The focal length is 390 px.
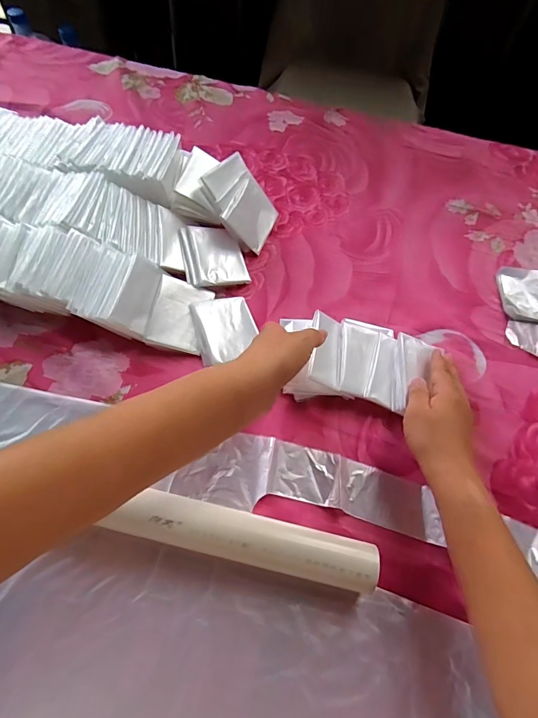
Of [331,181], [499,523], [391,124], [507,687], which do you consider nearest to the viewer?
[507,687]

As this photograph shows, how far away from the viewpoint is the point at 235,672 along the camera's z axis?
0.309 metres

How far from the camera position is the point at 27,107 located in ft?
1.905

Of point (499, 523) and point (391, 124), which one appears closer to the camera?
point (499, 523)

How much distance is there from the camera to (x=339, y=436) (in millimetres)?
407

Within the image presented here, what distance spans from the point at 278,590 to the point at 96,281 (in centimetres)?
35.6

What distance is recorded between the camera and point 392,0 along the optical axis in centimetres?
99.2

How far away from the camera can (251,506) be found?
1.190 ft

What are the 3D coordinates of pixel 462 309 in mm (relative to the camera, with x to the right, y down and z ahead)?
(248, -64, 493)

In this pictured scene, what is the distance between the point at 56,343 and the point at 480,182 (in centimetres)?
63.3

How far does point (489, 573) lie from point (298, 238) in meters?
0.420

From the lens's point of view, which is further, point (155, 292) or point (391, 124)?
point (391, 124)

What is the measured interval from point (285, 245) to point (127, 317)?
9.01 inches

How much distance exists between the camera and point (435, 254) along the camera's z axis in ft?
1.740

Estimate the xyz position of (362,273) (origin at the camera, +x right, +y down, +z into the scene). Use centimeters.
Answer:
(12.3, -11.2, 50.7)

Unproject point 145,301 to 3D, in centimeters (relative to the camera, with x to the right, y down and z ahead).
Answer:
(-13.9, -6.5, 43.4)

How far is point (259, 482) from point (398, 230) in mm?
397

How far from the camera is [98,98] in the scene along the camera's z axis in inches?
23.54

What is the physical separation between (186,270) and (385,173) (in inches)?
14.05

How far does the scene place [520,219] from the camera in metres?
0.568

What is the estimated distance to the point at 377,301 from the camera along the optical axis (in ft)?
1.600

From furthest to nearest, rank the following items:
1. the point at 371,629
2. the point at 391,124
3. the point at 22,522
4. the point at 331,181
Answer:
the point at 391,124, the point at 331,181, the point at 371,629, the point at 22,522
